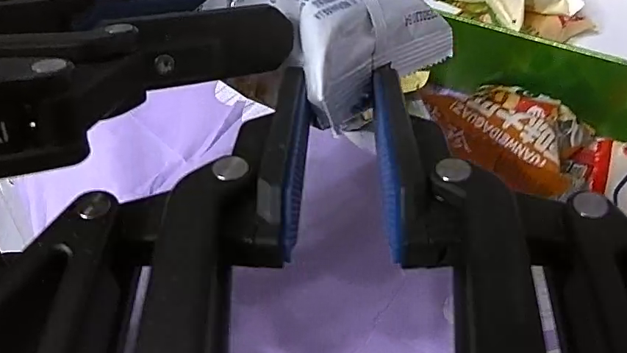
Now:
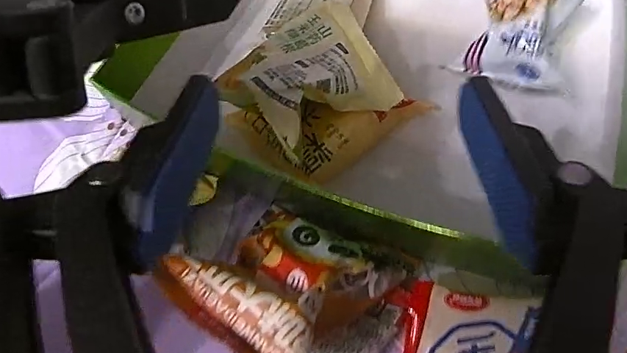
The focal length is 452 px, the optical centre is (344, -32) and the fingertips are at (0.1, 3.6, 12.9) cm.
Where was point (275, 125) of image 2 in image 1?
[504, 10]
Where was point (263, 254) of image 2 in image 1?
[501, 101]
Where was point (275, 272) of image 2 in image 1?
[517, 109]
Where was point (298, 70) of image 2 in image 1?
out of view
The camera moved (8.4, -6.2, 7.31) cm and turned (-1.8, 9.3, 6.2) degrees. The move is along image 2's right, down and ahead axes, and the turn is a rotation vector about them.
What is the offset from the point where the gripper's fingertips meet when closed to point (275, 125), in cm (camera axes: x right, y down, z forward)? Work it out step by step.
Match in image 1: (504, 10)
Lens distortion: too large to triangulate
Estimated depth ≈ 19.5 cm
Right of the camera ≈ -3.2 cm
Down from the camera ≈ 7.1 cm
Offset = (right, down, depth) − fingertips = (-3.2, 7.1, 19.5) − (0.1, 3.6, 12.9) = (-3.3, 3.5, 6.6) cm
Would closing now pinch that exact spot? no
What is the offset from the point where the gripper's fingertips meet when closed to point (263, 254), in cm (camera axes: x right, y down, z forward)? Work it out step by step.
Match in image 1: (501, 101)
Lens distortion: too large to triangulate
Estimated depth ≈ 15.8 cm
Right of the camera ≈ -3.4 cm
Down from the camera ≈ 11.8 cm
Offset = (right, down, depth) − fingertips = (-3.4, 11.8, 15.8) − (0.1, 3.6, 12.9) = (-3.5, 8.2, 2.9) cm
Would closing now pinch that exact spot? no
